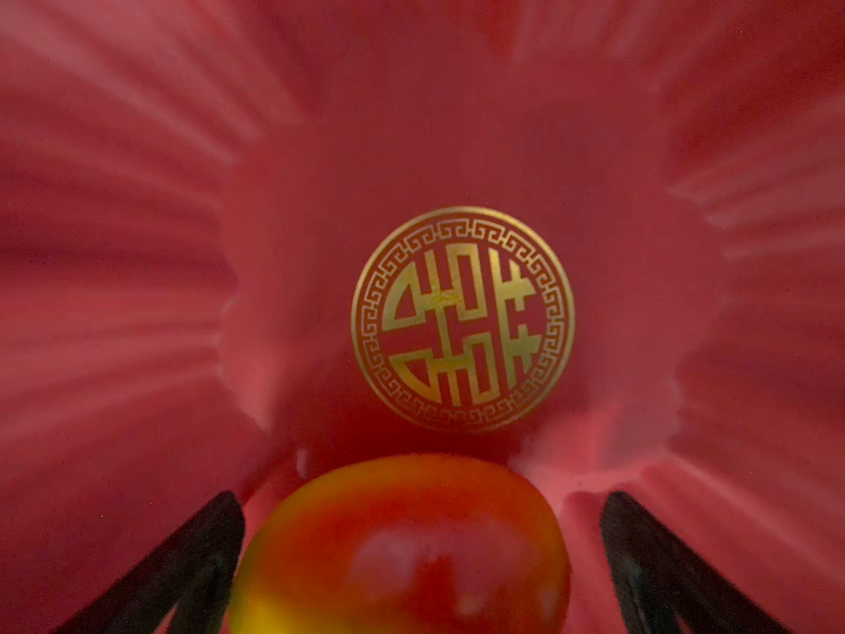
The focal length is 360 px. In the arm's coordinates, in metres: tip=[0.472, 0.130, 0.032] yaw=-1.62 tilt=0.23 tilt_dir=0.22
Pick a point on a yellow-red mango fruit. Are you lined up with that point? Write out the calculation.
Yellow-red mango fruit: pixel (403, 548)
Spot straight below the gripper: (422, 510)
Offset right in the image ≈ -0.002 m
Offset up in the image ≈ 0.010 m, ignoring height (the point only appears below the landing spot because of the viewpoint)
Image right, in the arm's axes = (cos(yaw), sin(yaw)) = (cos(-1.62), sin(-1.62)) = (-0.049, -0.999)
Image up, in the arm's axes = (-sin(yaw), cos(yaw)) = (0.999, -0.049)
Move = offset right · image right + offset up · image up = -0.002 · (-0.049, -0.999) + 0.010 · (0.999, -0.049) = (0.010, 0.002) m
Goal = tip + move = (0.472, 0.130) + (0.010, 0.002) = (0.482, 0.132) m
Length of the move = √(0.010² + 0.002²) = 0.010 m
Lined up (within 0.02 m)? 0.010 < 0.02, so yes
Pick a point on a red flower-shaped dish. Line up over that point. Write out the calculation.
Red flower-shaped dish: pixel (151, 275)
Spot straight below the gripper: (422, 510)
Offset right in the image ≈ -0.069 m
Offset up in the image ≈ 0.058 m
Image right, in the arm's axes = (cos(yaw), sin(yaw)) = (cos(-1.62), sin(-1.62)) = (-0.049, -0.999)
Image up, in the arm's axes = (-sin(yaw), cos(yaw)) = (0.999, -0.049)
Move = offset right · image right + offset up · image up = -0.069 · (-0.049, -0.999) + 0.058 · (0.999, -0.049) = (0.061, 0.066) m
Goal = tip + move = (0.472, 0.130) + (0.061, 0.066) = (0.533, 0.196) m
Length of the move = √(0.061² + 0.066²) = 0.090 m
Lined up already (within 0.02 m)? 0.090 ≥ 0.02, so no
